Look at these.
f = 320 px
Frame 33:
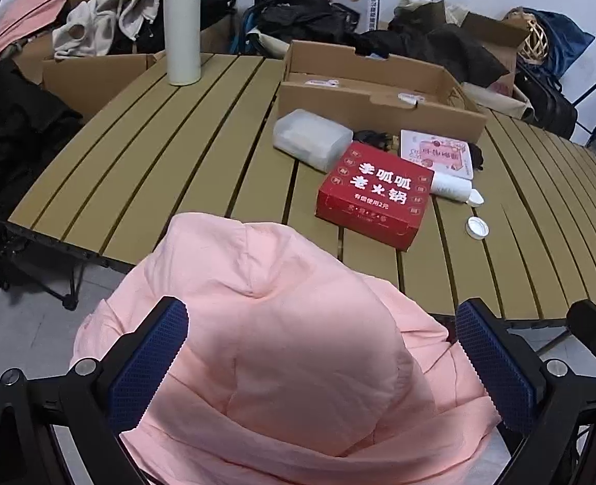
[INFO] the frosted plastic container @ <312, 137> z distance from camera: 358 millimetres
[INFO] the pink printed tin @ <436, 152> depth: 386 millimetres
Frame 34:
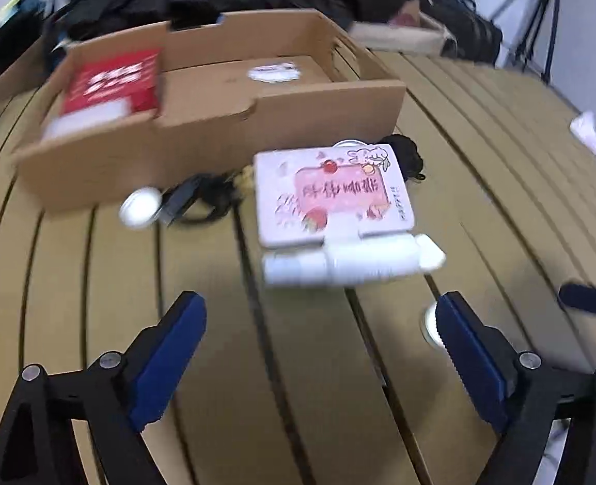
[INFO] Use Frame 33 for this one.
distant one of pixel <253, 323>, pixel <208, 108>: Pixel <208, 108>
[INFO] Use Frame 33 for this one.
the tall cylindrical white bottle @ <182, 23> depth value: 396 millimetres
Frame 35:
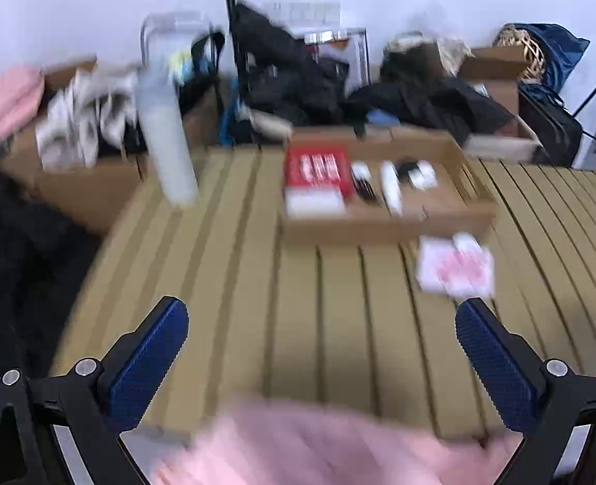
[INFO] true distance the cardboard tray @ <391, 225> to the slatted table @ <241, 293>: 211 millimetres
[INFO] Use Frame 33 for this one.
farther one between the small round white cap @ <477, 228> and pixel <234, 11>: Pixel <234, 11>
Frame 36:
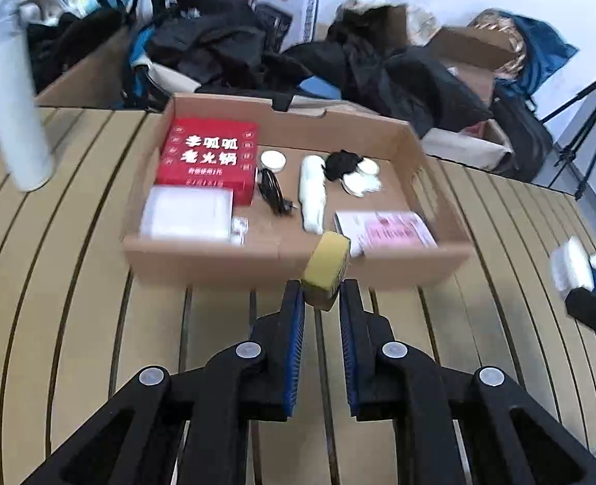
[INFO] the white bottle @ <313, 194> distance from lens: 335 millimetres
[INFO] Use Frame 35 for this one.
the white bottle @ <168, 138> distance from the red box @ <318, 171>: 242 millimetres
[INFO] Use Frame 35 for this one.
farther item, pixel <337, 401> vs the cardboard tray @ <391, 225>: The cardboard tray @ <391, 225>
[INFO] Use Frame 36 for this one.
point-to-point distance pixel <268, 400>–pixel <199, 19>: 607 millimetres
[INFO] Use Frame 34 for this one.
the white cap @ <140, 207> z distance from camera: 208 millimetres
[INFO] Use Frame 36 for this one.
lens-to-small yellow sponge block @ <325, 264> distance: 118 millimetres
